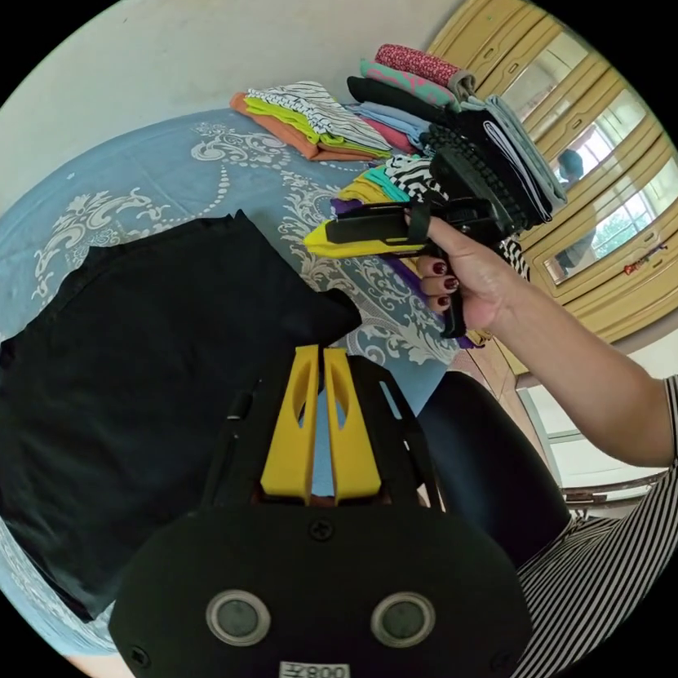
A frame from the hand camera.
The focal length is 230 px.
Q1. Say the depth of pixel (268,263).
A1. 30.7 centimetres

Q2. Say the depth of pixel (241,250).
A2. 30.4 centimetres

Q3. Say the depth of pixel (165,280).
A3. 25.0 centimetres

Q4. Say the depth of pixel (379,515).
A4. 4.7 centimetres

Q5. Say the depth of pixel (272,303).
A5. 29.1 centimetres

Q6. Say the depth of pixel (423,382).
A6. 35.6 centimetres

